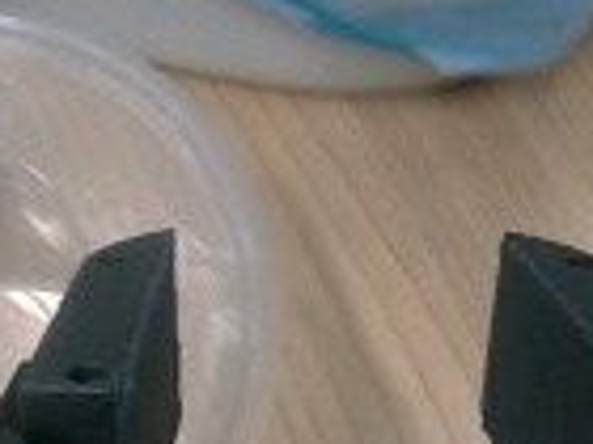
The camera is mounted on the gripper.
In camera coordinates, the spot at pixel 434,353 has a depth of 194 millimeters.
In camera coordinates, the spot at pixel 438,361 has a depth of 193 millimeters.
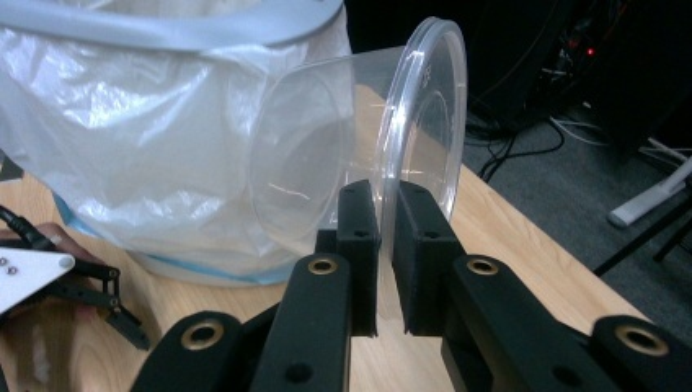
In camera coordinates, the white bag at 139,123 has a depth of 169 millimeters.
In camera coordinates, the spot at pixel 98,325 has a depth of 307 millimeters.
